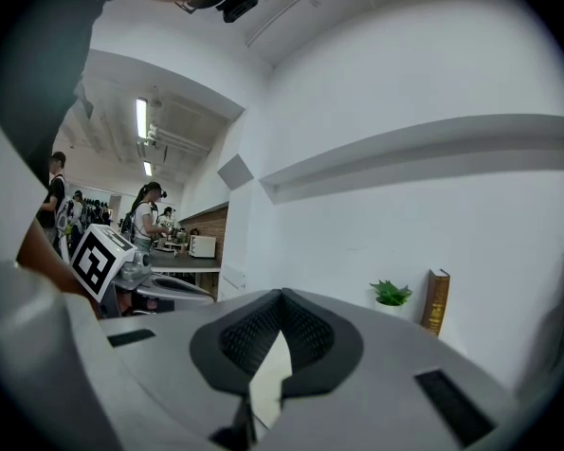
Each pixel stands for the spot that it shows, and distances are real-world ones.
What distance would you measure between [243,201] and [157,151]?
354.5 cm

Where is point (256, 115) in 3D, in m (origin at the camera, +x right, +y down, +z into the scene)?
(-0.208, -0.900, 0.976)

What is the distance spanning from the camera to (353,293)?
576mm

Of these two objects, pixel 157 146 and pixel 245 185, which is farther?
pixel 157 146

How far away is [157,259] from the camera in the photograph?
1184mm

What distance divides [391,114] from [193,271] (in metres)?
1.68

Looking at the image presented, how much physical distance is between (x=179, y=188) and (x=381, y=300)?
20.114ft

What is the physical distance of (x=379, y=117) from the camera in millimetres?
415

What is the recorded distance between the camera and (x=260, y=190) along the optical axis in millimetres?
981

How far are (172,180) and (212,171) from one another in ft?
12.06

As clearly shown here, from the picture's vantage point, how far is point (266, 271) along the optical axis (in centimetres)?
97.4

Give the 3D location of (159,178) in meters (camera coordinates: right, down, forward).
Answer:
(-4.398, -1.650, 4.048)

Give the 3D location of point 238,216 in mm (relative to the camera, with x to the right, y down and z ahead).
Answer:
(-328, -66, 1047)

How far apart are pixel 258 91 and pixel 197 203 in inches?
85.07

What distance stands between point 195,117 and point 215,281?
274.7 cm

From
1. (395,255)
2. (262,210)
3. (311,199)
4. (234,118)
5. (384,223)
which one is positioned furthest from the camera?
(234,118)

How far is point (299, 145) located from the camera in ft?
2.36

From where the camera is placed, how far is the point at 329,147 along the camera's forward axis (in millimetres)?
581

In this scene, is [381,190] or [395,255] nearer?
[395,255]

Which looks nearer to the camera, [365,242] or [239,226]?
[365,242]

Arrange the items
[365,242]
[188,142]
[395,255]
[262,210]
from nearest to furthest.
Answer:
[395,255], [365,242], [262,210], [188,142]

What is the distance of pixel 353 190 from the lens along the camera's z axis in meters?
0.64

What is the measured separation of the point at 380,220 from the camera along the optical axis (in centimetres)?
53.7
